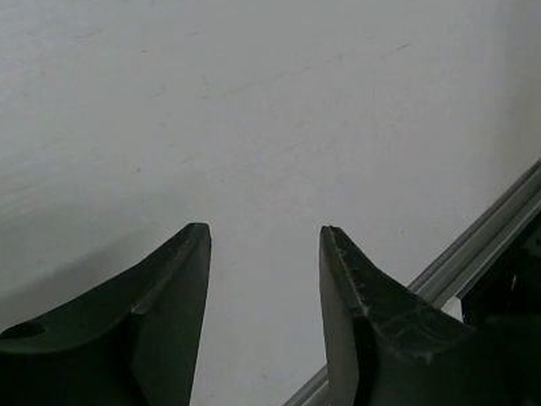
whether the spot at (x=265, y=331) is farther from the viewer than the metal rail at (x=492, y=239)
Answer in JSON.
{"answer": false}

